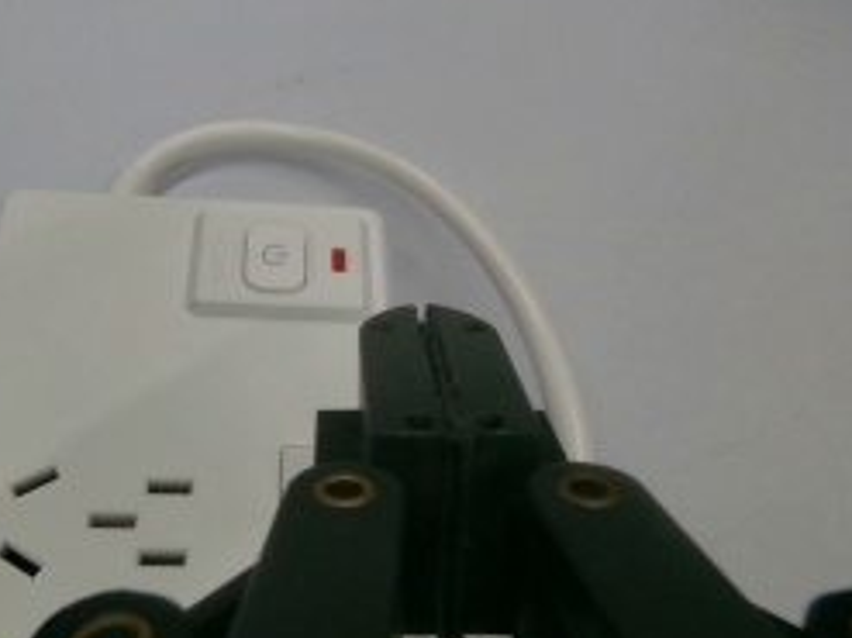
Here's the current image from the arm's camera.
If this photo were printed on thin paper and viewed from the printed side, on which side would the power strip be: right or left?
Left.
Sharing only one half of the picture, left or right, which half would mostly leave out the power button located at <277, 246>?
Right.
